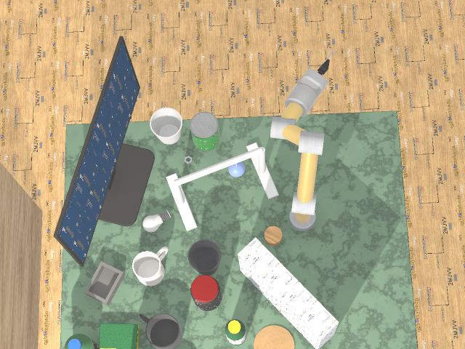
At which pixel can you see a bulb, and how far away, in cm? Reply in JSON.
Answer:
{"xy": [155, 221], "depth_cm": 249.2}

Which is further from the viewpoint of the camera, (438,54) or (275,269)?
(438,54)

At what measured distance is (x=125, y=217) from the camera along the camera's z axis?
2.53m

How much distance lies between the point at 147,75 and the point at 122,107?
1.22m

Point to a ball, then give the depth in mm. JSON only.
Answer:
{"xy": [237, 169], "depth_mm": 2442}

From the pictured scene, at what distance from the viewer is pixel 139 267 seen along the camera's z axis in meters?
2.49

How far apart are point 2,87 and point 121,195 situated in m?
1.30

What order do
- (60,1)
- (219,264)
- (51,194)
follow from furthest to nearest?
(60,1)
(51,194)
(219,264)

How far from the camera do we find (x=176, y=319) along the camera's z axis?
2.37 m

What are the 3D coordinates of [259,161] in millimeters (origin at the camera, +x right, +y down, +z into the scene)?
(70, -33, 2467)

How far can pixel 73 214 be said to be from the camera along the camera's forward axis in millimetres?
2223

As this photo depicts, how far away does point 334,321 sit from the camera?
2.24 meters

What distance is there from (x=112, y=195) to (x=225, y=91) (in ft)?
3.78

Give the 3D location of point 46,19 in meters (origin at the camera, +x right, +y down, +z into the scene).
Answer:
(-0.724, -0.605, 3.724)

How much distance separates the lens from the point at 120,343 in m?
2.41

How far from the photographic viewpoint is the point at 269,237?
8.134 ft

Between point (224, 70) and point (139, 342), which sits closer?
point (139, 342)

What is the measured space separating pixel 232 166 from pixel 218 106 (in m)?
1.16

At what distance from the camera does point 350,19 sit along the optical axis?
12.041ft
